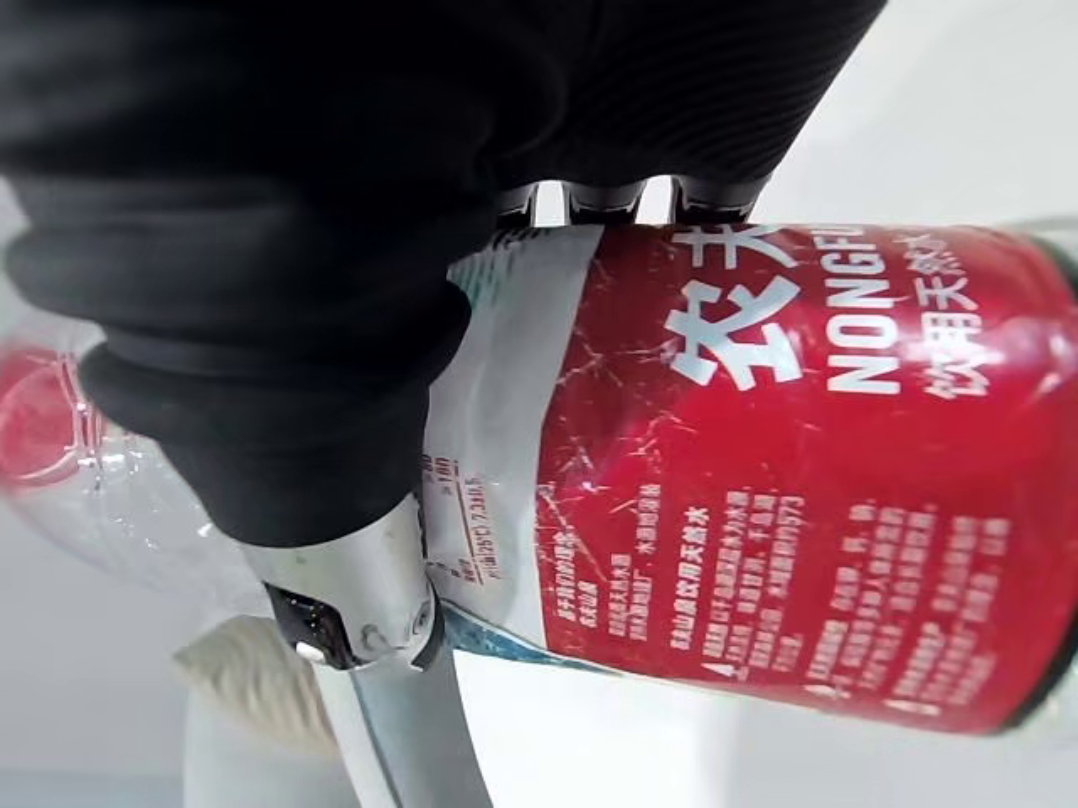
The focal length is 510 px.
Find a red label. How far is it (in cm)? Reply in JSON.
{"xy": [811, 455], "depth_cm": 6.0}
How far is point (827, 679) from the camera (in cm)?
7.0
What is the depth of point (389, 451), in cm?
5.8
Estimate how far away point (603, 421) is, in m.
0.065
